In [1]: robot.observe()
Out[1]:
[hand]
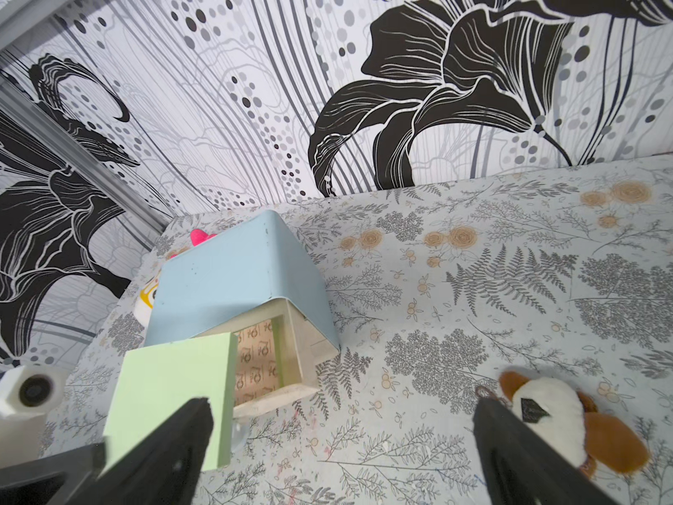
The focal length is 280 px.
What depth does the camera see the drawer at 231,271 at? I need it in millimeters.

about 319mm

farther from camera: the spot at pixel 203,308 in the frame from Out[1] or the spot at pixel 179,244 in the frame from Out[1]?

the spot at pixel 179,244 in the frame from Out[1]

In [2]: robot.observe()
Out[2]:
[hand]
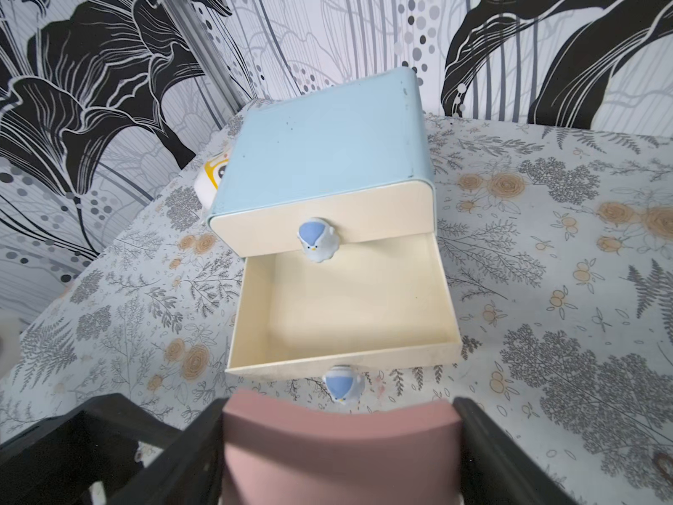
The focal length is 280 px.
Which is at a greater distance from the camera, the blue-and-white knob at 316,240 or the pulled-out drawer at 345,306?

the pulled-out drawer

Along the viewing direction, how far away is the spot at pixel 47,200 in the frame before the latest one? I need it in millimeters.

about 621mm

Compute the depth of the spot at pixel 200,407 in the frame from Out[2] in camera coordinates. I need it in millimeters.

about 320mm

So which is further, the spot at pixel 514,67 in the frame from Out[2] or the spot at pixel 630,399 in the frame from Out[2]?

the spot at pixel 514,67 in the frame from Out[2]

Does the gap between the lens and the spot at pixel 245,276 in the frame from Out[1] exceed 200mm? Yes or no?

yes

